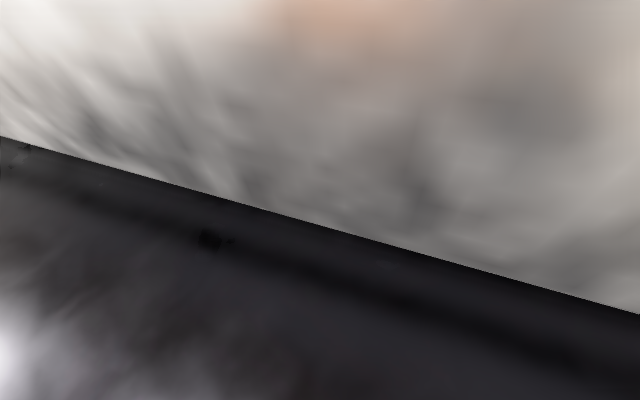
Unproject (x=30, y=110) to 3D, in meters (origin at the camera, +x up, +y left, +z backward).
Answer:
(0.068, 0.220, -0.212)

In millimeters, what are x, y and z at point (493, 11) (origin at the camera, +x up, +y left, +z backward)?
(49, -45, -72)

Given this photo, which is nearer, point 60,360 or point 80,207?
point 60,360

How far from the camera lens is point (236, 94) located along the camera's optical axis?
0.410ft

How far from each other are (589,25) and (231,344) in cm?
24.1

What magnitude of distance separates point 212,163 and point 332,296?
0.443 ft

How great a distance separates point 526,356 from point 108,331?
306mm

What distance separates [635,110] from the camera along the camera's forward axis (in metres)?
0.08

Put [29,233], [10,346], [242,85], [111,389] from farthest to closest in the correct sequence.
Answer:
[29,233] > [10,346] > [111,389] > [242,85]

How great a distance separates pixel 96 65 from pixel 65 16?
0.89 inches

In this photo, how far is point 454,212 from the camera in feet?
0.43

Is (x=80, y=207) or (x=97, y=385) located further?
(x=80, y=207)

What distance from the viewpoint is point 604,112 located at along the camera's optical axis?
0.262 feet

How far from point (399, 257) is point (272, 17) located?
20.2cm

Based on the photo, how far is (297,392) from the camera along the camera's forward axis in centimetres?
18.5

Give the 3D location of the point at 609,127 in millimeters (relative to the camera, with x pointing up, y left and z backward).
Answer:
(21, -85, -82)

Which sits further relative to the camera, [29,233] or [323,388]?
[29,233]

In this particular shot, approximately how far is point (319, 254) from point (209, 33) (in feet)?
0.60

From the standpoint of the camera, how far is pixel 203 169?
18.5cm

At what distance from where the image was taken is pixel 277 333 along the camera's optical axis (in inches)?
8.20

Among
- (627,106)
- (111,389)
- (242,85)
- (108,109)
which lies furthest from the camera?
(111,389)

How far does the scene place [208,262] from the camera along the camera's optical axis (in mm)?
250

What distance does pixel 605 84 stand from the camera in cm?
7.5
